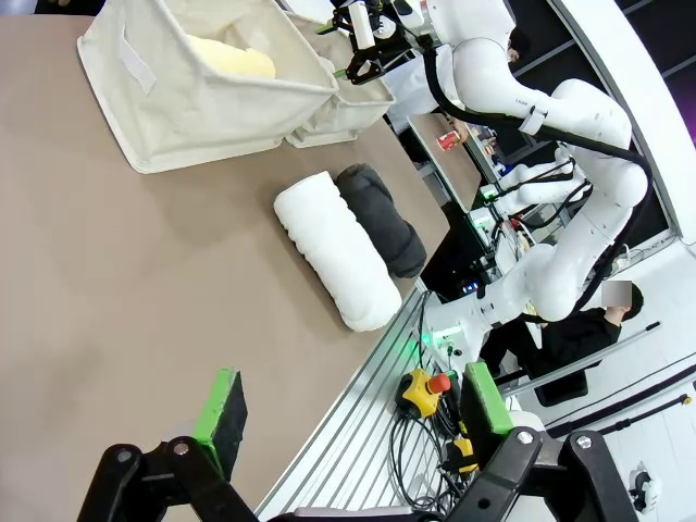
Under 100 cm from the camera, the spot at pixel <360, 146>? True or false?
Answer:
true
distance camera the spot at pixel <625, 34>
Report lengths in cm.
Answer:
297.0 cm
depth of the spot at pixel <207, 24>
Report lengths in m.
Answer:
0.482 m
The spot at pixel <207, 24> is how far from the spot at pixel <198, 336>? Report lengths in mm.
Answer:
454 mm
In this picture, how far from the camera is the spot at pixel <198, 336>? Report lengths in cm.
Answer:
33.9 cm
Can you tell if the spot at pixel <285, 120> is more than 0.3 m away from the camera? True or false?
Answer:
true
